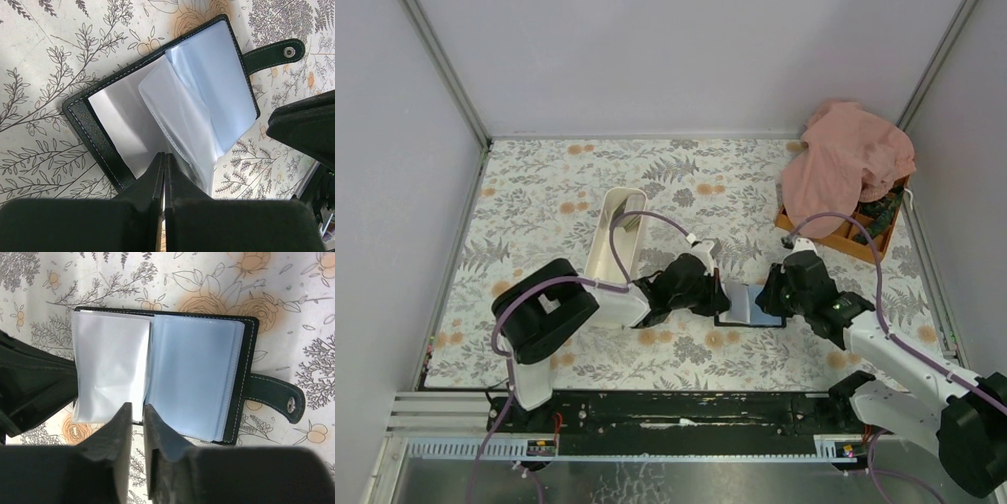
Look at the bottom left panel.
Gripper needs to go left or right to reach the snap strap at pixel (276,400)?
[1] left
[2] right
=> [2] right
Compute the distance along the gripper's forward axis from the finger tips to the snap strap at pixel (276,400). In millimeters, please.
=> 11 millimetres
